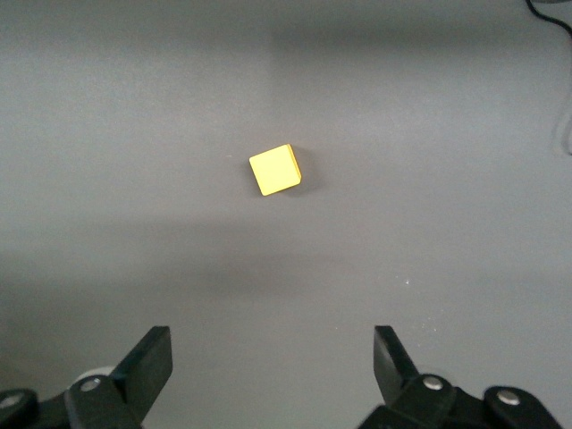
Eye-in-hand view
Point (537, 165) sits 45.0 cm from the camera.
Point (201, 208) sits 49.7 cm from the camera.
Point (219, 71) sits 45.5 cm from the camera.
Point (26, 107) sits 48.5 cm from the camera.
Point (47, 267) sits 53.7 cm from the camera.
Point (314, 66) sits 44.5 cm from the camera.
